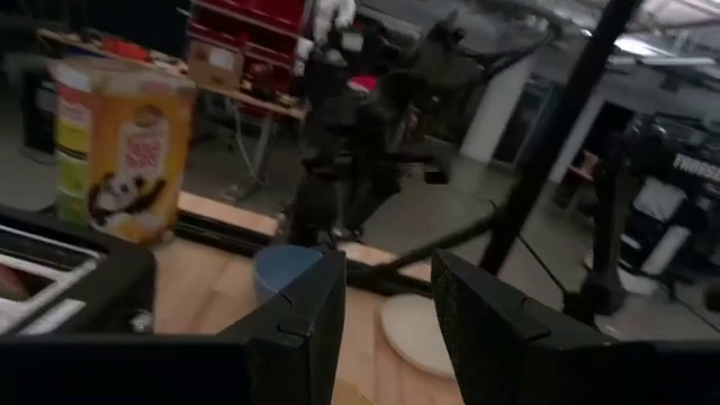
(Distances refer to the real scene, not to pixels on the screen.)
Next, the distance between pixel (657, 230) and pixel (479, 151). 2658 mm
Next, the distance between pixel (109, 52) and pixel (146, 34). 1377 mm
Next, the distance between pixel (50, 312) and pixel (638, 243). 4460 mm
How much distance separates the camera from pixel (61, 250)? 347 mm
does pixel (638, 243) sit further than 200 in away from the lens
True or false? False
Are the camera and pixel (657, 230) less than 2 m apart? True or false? False
